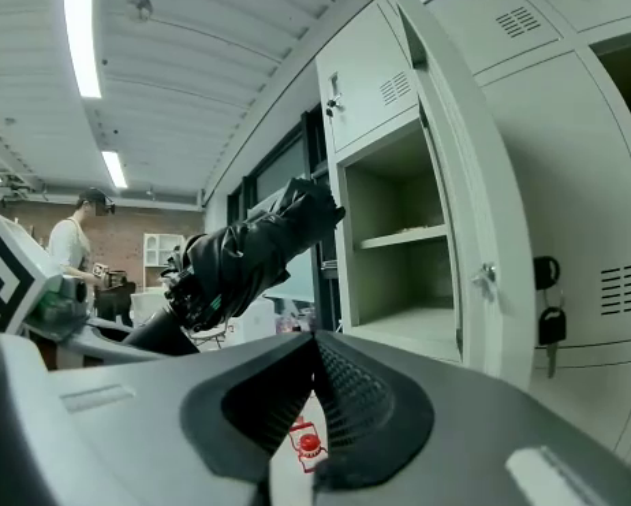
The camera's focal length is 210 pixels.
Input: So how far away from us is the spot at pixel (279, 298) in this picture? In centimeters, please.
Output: The camera is 231.4 centimeters from the spot at pixel (279, 298).
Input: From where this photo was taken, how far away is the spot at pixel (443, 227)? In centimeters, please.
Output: 35.0 centimeters.
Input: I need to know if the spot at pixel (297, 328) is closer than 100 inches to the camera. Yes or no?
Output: yes
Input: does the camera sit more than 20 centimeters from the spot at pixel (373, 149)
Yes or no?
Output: yes
